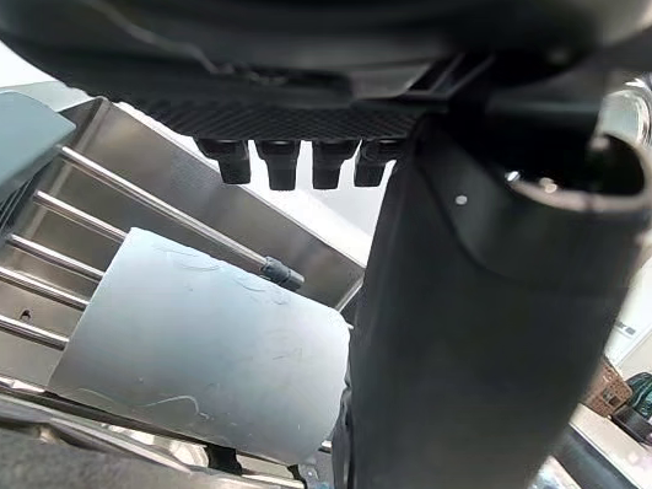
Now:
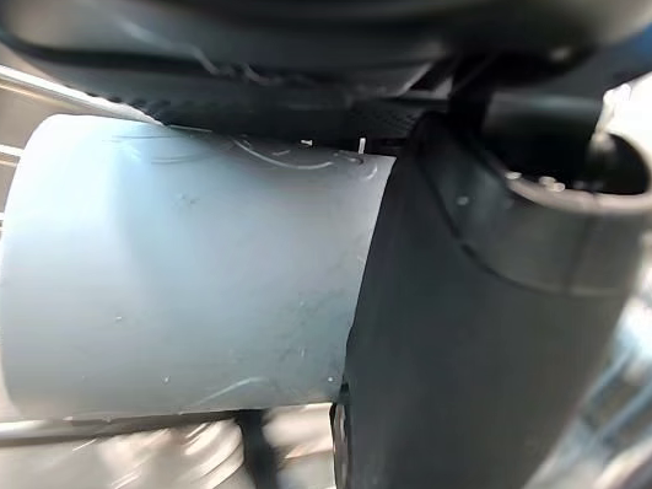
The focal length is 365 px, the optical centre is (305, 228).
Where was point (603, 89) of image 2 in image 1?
on the gripper
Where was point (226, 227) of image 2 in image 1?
[267, 312]
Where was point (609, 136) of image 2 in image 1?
on the gripper
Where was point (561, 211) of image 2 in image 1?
on the gripper
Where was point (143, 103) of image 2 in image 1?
on the gripper
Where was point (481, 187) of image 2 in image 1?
on the gripper
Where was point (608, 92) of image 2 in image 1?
on the gripper
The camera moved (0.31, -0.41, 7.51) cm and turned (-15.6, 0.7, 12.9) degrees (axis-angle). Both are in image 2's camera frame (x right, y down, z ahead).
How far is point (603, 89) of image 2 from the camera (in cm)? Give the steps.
Same point in image 1: it moves with the camera, so can't triangulate
Depth ≈ 4.6 cm
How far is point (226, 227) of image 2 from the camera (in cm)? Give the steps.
Same point in image 1: (267, 312)
Lens distortion: small
Without the rotation = (267, 312) rotated by (15.6, -0.7, -12.9) degrees = (272, 219)
Shift in x = 272 - 226 = 46 px
Pixels from centre = 272 - 305 = -33 px
Depth = (focal length × move right - pixels from centre × move ahead) / shift = (365 × 0.31 - (-33) × 7.51) / 46 = (113.15 - (-247.83)) / 46 = 360.98 / 46 = 7.8 cm
